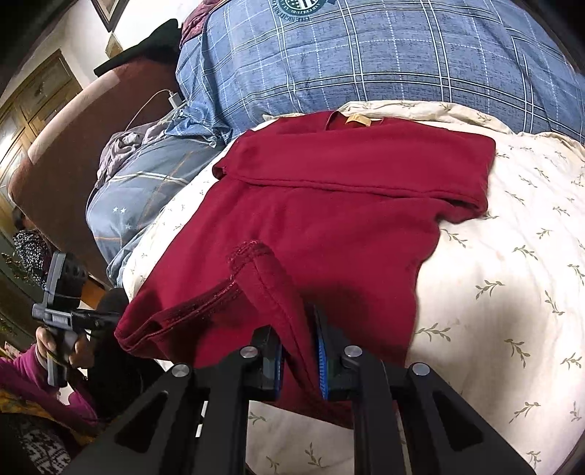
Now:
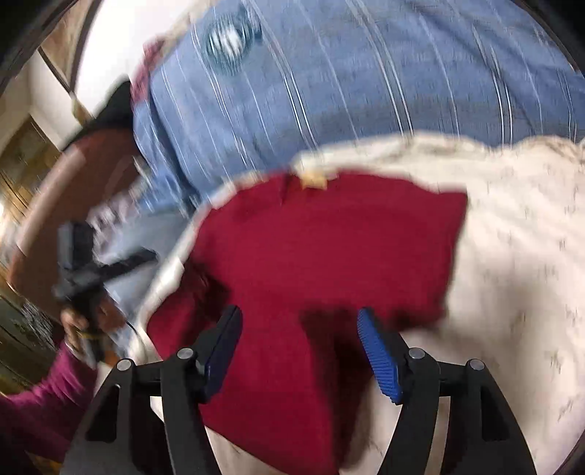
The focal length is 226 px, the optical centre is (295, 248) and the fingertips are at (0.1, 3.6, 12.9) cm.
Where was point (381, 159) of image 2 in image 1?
[422, 118]
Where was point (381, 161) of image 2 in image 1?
[422, 117]
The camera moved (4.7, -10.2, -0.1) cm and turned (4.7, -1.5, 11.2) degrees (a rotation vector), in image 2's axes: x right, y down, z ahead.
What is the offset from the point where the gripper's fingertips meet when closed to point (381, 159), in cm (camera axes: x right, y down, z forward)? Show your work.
Match in image 1: (422, 118)
Lens distortion: too large to triangulate
Estimated depth ≈ 29.1 cm
Right of the camera ≈ 12.5 cm
Down from the camera ≈ -12.8 cm
From the fingertips = (right, down, depth) - fingertips = (12.5, -12.8, 29.1) - (0.1, 3.6, 12.9) = (12.4, -16.4, 16.2) cm
If I closed now, would that point be between the fingertips? no
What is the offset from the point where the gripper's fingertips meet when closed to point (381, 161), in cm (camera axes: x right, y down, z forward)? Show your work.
Match in image 1: (422, 117)
Lens distortion: too large to triangulate
Estimated depth ≈ 29.2 cm
Right of the camera ≈ 12.5 cm
Down from the camera ≈ -12.6 cm
From the fingertips = (right, down, depth) - fingertips = (12.5, -12.6, 29.2) - (0.1, 3.6, 12.9) = (12.4, -16.2, 16.3) cm
If I closed now, would that point be between the fingertips? no
